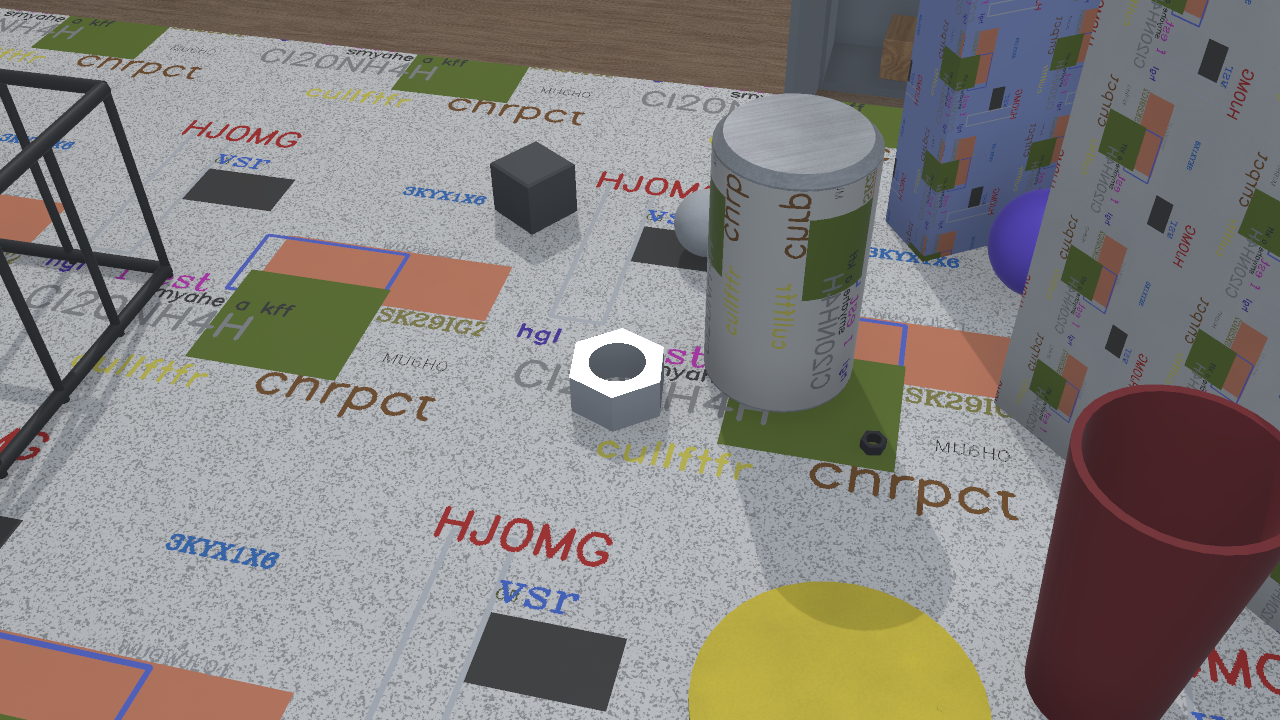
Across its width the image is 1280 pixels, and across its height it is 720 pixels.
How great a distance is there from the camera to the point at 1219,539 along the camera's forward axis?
1.232 feet

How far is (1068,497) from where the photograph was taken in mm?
350

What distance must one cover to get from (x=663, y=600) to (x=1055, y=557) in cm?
14.4

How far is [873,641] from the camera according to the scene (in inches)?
16.77

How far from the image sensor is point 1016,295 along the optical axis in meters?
0.57

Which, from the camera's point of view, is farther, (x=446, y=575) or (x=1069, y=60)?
(x=1069, y=60)

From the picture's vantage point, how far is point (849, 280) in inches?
18.67

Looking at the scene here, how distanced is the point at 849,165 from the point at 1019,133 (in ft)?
0.53

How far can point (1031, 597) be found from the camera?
1.458ft

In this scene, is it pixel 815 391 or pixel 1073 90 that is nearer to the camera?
pixel 815 391

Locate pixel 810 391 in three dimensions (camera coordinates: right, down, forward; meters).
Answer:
(0.072, 0.013, 0.506)

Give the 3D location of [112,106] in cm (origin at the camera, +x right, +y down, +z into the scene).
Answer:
(-23.2, -11.2, 52.7)

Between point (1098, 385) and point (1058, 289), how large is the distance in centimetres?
4.0

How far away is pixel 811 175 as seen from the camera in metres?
0.44

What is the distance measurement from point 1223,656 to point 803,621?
14.9 centimetres

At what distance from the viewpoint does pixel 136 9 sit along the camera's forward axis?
253.9 cm

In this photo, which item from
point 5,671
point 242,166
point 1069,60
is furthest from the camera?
point 242,166
